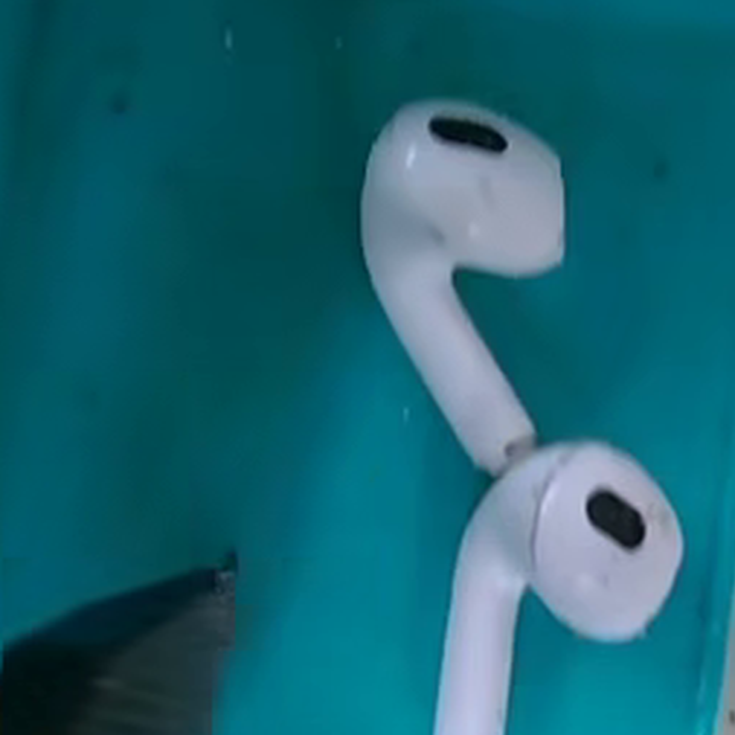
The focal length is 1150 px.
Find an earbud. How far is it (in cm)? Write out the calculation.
Position in the image: (460, 193)
Opposite edges: (463, 106), (463, 445)
Size in pixels = 445 - 106 = 339 px
Actual size ≈ 3.1 cm
Distance = focal length × actual size / size in pixels = 1150 × 3.1 / 339 = 10.5 cm
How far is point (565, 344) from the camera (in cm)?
11.7
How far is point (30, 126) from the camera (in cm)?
11.6
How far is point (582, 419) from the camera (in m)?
0.117
